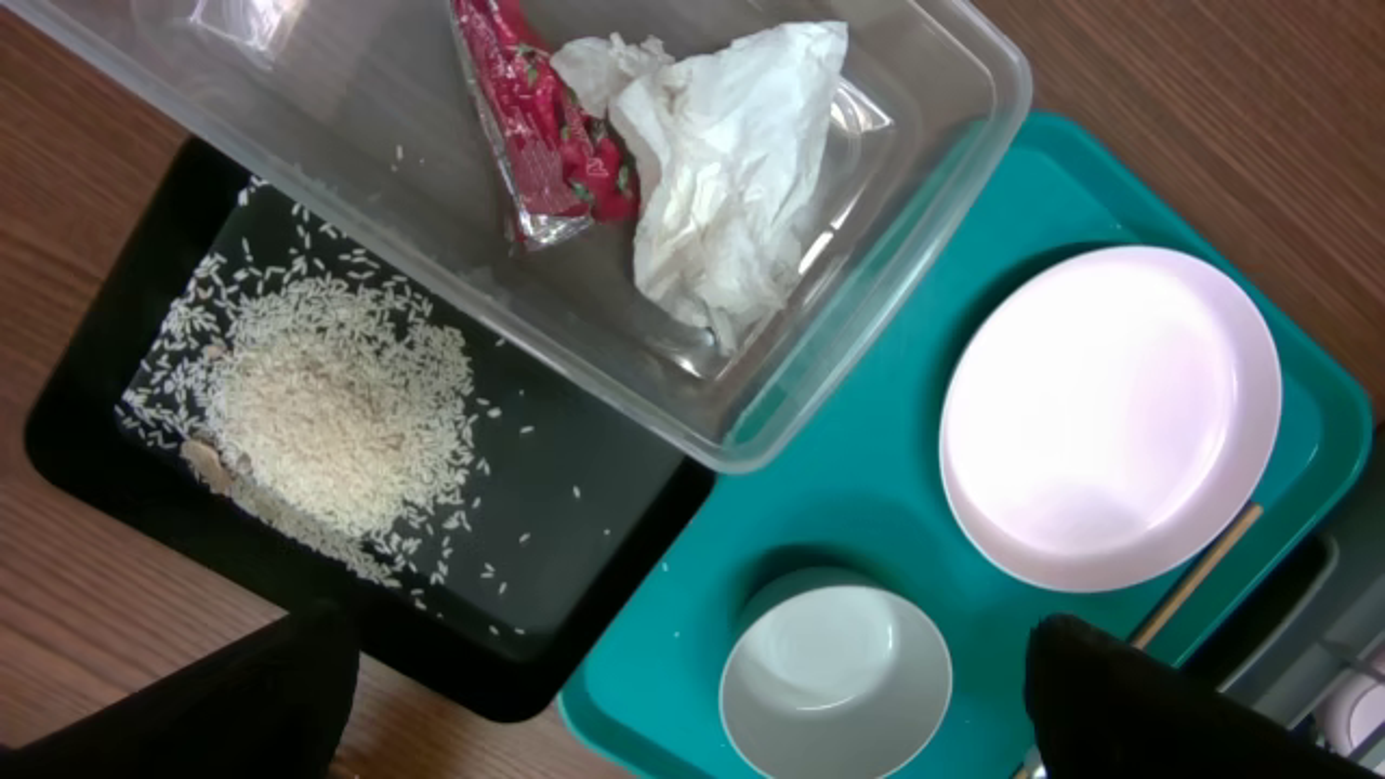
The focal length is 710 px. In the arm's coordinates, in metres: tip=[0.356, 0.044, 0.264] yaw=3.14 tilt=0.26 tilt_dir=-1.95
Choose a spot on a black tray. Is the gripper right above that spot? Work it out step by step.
Black tray: at (498, 680)
Spot straight below the gripper: (640, 346)
Error right in the image ~ -0.080 m
Error up in the image ~ -0.184 m
Image right, in the arm's axes = (cos(yaw), sin(yaw)) = (cos(3.14), sin(3.14)) = (-1.000, 0.002)
Image up, in the arm's axes = (-sin(yaw), cos(yaw)) = (-0.002, -1.000)
Move = error right * image right + error up * image up = -0.080 * (-1.000, 0.002) + (-0.184) * (-0.002, -1.000) = (0.080, 0.184) m
Goal = tip + move = (0.356, 0.044) + (0.080, 0.184) = (0.436, 0.228) m
Length of the move = sqrt(0.080**2 + 0.184**2) = 0.201 m
Lined up (within 0.02 m)? 0.201 >= 0.02, so no
